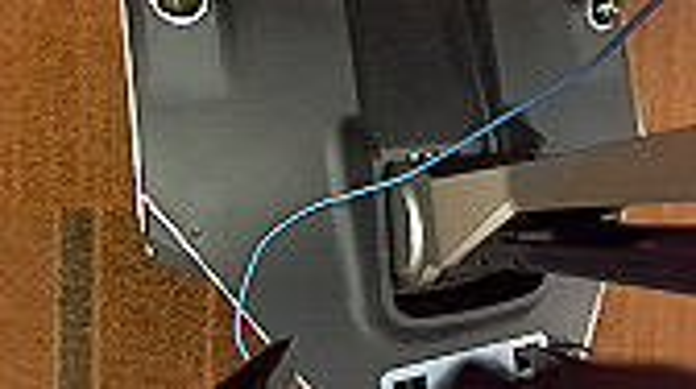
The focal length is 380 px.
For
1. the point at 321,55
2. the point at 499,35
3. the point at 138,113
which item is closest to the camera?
the point at 138,113

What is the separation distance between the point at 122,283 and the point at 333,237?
43.6 centimetres

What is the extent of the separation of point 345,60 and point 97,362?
0.626 metres

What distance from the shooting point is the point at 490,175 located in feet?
0.871

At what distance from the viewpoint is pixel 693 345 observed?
3.180 ft

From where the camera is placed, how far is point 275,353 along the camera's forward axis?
11.5 centimetres

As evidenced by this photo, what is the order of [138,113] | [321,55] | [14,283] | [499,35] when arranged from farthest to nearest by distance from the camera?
[14,283]
[499,35]
[321,55]
[138,113]

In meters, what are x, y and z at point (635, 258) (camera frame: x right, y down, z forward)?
(0.148, 0.033, 0.193)

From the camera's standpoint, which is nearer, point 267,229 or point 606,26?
point 267,229

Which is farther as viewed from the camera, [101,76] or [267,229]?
[101,76]

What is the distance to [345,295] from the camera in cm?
40.3

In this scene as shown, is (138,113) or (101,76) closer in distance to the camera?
(138,113)

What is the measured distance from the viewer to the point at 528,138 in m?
0.470

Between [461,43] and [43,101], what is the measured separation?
62.8cm

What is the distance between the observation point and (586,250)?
0.218m

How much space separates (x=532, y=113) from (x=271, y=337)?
0.411 m

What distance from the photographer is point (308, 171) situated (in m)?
0.398

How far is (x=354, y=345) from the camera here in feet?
1.353

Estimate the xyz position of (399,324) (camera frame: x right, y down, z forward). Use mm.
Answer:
(59, 148, 426)

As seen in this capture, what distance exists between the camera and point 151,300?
0.636 m

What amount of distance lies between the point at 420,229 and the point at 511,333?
0.234 meters

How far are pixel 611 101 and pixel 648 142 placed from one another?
16.31 inches

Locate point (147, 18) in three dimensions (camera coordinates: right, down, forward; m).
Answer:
(-0.195, -0.171, 0.364)
